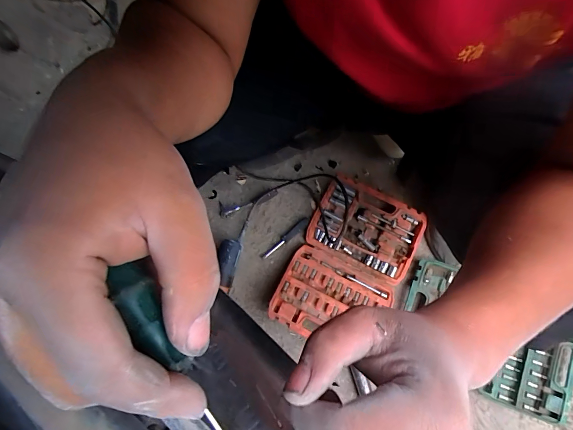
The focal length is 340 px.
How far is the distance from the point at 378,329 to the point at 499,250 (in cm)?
15.3

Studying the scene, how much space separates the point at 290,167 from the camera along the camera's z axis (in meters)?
0.886

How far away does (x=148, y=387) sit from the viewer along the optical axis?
118mm

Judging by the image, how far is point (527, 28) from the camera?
231 mm

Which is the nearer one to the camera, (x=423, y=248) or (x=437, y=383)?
(x=437, y=383)

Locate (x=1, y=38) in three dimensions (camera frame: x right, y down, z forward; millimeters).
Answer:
(-747, -460, 875)

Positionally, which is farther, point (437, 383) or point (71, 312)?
point (437, 383)

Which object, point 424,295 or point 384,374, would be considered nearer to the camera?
point 384,374

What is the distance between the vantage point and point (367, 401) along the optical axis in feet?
0.520

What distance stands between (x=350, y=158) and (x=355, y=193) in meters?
0.105

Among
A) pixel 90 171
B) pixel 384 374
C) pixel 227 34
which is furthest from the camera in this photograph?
pixel 227 34

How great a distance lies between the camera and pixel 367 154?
899 millimetres

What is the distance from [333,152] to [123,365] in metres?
0.826

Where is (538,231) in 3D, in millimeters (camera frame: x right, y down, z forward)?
(198, 13, 274)

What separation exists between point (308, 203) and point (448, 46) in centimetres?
61.5

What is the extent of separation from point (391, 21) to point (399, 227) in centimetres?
63.0

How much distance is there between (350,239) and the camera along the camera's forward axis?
82.8 cm

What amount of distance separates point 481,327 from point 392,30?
222 mm

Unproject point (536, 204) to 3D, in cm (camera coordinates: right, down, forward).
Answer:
(21.0, -0.9, 29.3)

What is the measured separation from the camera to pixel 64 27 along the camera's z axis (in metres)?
0.936

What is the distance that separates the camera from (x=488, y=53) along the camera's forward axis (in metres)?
0.262

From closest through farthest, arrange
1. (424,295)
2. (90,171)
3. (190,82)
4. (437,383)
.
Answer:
(90,171)
(437,383)
(190,82)
(424,295)

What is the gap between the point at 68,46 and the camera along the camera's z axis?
0.947m
